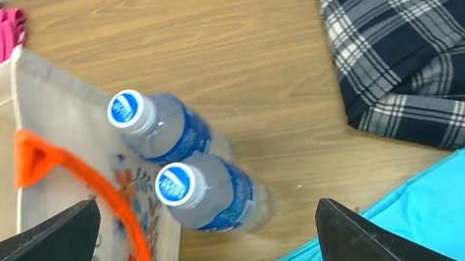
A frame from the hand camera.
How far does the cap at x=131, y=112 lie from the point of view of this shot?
The depth of the cap at x=131, y=112 is 288 millimetres.
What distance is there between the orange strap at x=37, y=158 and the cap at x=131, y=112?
The actual distance between the orange strap at x=37, y=158 and the cap at x=131, y=112 is close to 74 millimetres.
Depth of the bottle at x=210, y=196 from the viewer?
From the lens, the bottle at x=210, y=196 is about 286 millimetres away.
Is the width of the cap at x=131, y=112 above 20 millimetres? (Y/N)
Y.
